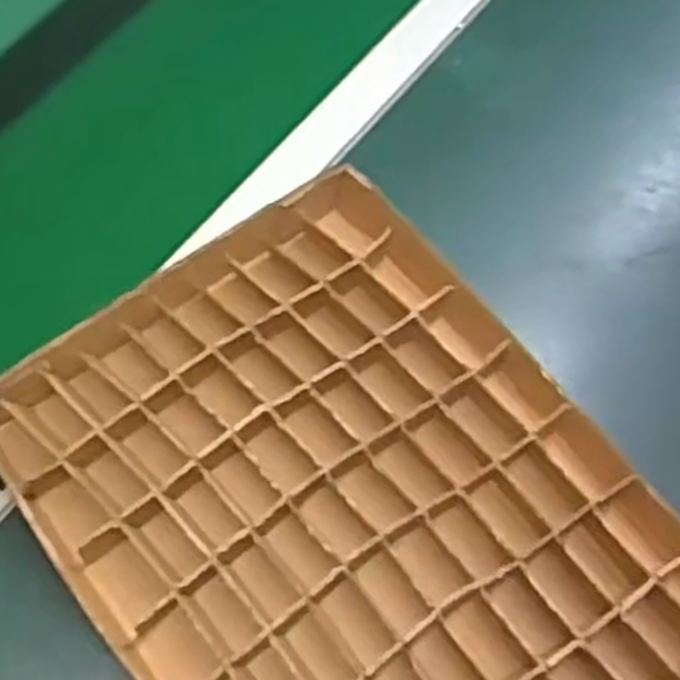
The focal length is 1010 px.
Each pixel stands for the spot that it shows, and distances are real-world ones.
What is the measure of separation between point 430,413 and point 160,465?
184mm

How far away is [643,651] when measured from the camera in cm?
61.2

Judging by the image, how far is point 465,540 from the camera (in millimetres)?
631

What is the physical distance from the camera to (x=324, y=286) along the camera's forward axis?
67.5 centimetres

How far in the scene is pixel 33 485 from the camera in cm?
62.7

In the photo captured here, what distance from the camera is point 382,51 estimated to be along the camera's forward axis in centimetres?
85.0

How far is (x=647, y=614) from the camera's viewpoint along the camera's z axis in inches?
25.30

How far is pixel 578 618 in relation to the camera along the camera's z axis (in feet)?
2.024

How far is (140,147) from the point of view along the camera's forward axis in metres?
0.898

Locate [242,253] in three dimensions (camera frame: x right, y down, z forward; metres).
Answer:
(-0.069, -0.060, 0.696)

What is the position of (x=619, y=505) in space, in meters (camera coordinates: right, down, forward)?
(0.180, 0.108, 0.677)

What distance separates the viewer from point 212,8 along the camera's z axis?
88.6 cm

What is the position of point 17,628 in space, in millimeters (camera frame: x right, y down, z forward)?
(-202, 180, 615)
